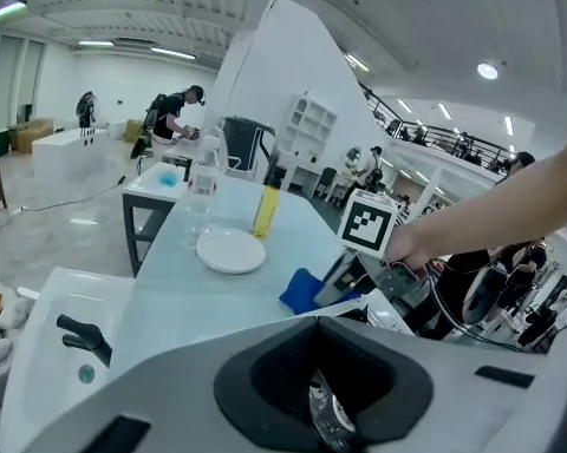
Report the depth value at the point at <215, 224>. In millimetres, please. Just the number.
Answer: 493
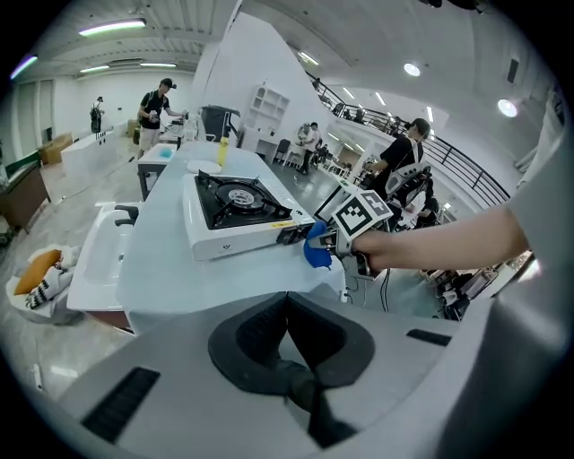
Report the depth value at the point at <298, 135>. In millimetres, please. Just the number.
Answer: 3766
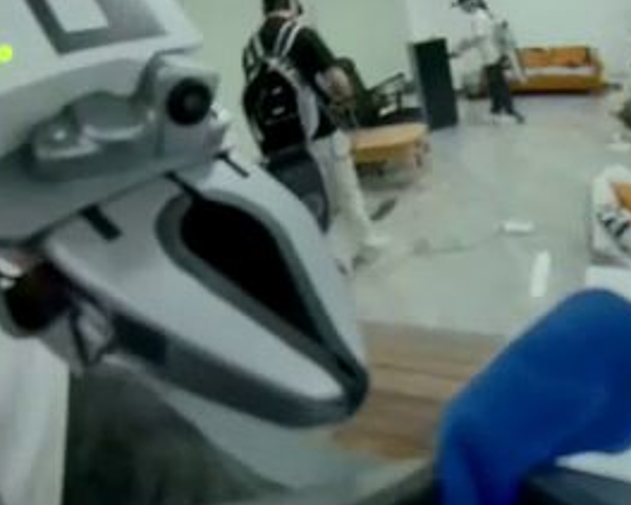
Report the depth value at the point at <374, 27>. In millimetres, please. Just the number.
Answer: 4151
